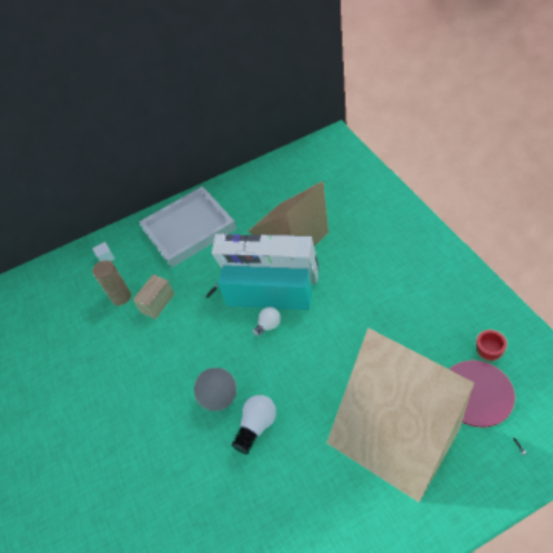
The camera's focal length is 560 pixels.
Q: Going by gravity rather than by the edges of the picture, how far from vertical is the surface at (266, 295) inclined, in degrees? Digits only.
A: 0
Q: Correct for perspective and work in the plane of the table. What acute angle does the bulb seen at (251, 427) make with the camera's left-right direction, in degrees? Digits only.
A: 63
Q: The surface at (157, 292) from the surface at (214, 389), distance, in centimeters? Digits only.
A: 20.2
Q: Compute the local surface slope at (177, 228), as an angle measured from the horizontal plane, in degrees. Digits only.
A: 0
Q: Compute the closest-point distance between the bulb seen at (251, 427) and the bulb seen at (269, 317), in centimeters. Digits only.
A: 9.5
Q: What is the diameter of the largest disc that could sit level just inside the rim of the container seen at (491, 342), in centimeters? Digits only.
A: 2.9
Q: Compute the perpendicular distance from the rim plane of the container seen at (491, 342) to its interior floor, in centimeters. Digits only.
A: 1.6
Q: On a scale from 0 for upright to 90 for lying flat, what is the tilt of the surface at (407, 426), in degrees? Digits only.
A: 38
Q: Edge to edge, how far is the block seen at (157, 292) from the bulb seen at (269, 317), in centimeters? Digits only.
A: 15.3
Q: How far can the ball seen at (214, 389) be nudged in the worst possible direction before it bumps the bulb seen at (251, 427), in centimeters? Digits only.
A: 1.8
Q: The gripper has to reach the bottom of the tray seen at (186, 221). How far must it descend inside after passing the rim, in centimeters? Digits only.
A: 1.3
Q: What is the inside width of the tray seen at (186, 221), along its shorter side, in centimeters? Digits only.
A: 9.6
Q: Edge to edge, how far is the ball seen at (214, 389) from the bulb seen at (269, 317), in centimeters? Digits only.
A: 7.2
